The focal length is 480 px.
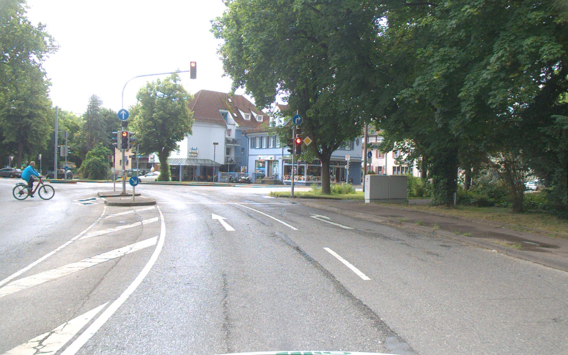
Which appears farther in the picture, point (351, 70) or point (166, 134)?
point (166, 134)

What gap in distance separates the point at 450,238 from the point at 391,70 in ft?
30.6

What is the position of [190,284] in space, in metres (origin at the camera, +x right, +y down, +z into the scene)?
(-1.35, 1.45, 6.59)

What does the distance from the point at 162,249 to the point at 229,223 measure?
461 cm

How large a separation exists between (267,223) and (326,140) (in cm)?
1829

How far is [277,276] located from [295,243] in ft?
10.6

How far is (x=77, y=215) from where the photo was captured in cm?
1606

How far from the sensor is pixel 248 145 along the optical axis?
72924 millimetres

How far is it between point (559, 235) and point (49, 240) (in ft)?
37.4

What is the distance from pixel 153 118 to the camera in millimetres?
51708

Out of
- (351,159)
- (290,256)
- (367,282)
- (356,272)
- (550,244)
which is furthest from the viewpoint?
(351,159)

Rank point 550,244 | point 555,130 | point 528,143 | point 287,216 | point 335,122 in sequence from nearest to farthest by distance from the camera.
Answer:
point 550,244, point 555,130, point 528,143, point 287,216, point 335,122

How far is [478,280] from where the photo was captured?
676 centimetres

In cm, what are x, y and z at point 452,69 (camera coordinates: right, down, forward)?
(406, -249, 1184)

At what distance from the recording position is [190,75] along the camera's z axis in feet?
88.7

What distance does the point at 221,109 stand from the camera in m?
78.7

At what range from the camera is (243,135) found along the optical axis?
79.2m

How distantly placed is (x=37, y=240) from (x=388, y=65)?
1356 cm

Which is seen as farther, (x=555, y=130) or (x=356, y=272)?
(x=555, y=130)

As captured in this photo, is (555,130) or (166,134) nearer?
(555,130)

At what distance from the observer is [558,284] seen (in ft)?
21.5

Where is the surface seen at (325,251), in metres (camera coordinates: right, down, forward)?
(0.71, 1.41, 9.18)

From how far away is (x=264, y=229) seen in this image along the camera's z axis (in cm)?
1254
